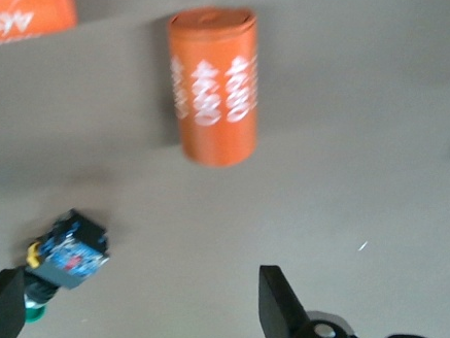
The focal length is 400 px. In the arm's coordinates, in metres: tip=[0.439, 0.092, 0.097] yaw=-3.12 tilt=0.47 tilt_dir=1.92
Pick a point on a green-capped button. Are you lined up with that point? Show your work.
Green-capped button: at (65, 258)
Where the gripper would land: (125, 139)
Offset right in the image ≈ -0.046 m
Offset up in the image ≈ -0.068 m
Image right, in the arm's axes = (cos(yaw), sin(yaw)) = (cos(-3.12), sin(-3.12)) = (-1.000, -0.022)
Image up, in the arm's axes = (-sin(yaw), cos(yaw)) = (0.022, -1.000)
Move = offset right * image right + offset up * image up = -0.046 * (-1.000, -0.022) + (-0.068) * (0.022, -1.000) = (0.045, 0.069) m
New position = tip + move = (0.439, 0.092) + (0.045, 0.069) = (0.484, 0.161) m
Distance to move = sqrt(0.045^2 + 0.069^2) = 0.082 m
Lined up (within 0.02 m)? 0.082 >= 0.02, so no
